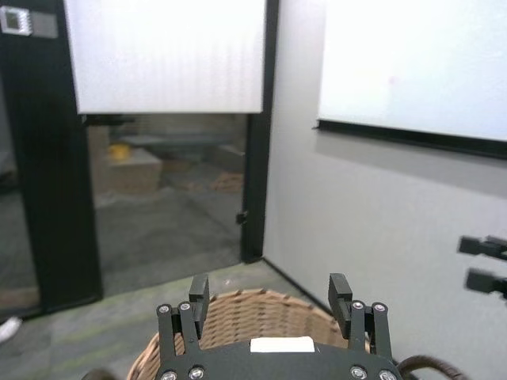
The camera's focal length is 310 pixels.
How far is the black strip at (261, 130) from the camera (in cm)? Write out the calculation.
Physical span ≈ 15.0 cm
Endpoints: (247, 130), (270, 131)
Span in the image = √((270 - 247)² + (131 - 130)²) = 23 px
Depth = focal length × physical span / span in the image = 310 × 15.0 / 23 = 202.2 cm
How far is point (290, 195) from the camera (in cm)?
187.3
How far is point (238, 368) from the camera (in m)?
0.104
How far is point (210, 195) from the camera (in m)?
1.933
